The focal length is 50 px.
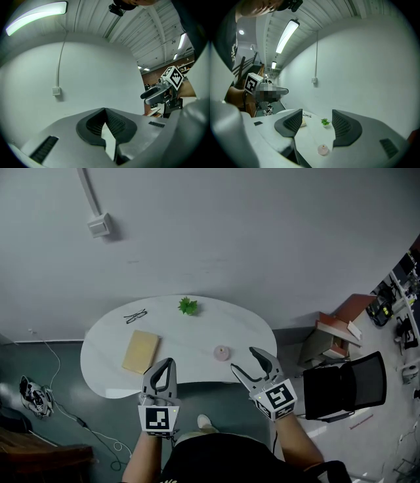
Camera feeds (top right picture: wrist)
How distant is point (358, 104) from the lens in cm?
39.4

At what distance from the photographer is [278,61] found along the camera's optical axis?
2473 millimetres

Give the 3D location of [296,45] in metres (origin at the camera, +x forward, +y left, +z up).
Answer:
(1.451, 0.679, 1.398)

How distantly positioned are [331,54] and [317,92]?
0.619 m

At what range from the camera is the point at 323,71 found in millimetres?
723

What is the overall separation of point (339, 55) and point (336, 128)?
72.6 cm

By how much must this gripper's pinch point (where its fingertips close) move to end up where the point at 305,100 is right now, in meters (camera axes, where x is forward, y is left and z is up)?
(0.870, 0.198, -0.269)

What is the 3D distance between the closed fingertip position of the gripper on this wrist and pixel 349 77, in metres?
0.554

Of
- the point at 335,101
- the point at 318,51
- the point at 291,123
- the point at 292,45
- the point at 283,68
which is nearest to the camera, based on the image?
the point at 291,123

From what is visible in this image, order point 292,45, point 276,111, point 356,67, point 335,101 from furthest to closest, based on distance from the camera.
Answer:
point 276,111 → point 292,45 → point 335,101 → point 356,67

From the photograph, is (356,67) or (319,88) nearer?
(356,67)

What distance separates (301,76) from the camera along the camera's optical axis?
1117 millimetres

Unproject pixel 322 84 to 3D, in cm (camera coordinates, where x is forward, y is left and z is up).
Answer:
(72.6, -10.4, 0.5)

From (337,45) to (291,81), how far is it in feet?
5.113

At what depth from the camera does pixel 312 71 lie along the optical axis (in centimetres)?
89.1

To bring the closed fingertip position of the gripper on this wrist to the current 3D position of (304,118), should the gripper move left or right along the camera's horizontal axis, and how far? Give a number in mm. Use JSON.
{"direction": "left", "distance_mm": 148}

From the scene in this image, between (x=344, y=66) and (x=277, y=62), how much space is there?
12.201 ft

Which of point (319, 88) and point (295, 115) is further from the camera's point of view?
point (319, 88)

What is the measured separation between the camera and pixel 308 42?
1.053m

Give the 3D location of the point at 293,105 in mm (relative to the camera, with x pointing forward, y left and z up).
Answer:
(1341, 639, -624)

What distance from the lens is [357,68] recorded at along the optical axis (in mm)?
425

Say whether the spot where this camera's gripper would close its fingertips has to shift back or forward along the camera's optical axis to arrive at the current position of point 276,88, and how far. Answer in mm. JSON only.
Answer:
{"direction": "forward", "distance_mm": 83}

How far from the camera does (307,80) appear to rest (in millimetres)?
954

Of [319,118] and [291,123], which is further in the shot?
[319,118]

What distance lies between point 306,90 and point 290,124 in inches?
36.14

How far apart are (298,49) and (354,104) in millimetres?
2004

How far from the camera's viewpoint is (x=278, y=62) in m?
2.629
